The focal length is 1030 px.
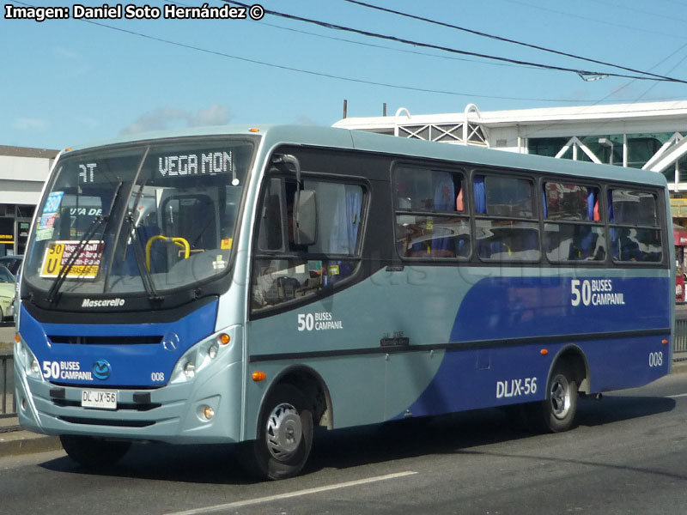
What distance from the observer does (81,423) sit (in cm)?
854

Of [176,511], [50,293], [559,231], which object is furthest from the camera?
[559,231]

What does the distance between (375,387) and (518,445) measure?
2.54 m

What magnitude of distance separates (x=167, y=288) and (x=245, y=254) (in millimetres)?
688

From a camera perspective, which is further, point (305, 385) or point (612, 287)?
point (612, 287)

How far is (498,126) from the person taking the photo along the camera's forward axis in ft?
182

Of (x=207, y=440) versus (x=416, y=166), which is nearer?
(x=207, y=440)

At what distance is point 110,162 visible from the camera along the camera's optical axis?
913cm

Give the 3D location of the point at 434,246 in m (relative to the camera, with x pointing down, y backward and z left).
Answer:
(-0.11, -10.38, -0.91)

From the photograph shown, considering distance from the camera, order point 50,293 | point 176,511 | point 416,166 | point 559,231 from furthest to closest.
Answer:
point 559,231 > point 416,166 > point 50,293 > point 176,511

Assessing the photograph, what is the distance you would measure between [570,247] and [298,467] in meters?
5.05

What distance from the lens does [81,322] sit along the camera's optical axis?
8.56m

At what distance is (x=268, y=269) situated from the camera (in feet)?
28.0

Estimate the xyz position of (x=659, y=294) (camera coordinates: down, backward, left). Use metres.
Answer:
(0.51, -13.91, -4.28)

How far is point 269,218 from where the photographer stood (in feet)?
28.2

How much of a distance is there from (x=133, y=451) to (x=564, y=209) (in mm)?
5744

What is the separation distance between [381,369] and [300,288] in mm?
1294

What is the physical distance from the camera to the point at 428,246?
10305mm

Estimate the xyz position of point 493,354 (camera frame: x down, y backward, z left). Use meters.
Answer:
(1.04, -11.07, -1.61)

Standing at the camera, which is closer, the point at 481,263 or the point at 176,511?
the point at 176,511

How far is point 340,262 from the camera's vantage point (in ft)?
30.4

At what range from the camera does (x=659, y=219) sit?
557 inches

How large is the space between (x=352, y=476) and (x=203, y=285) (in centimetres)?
228
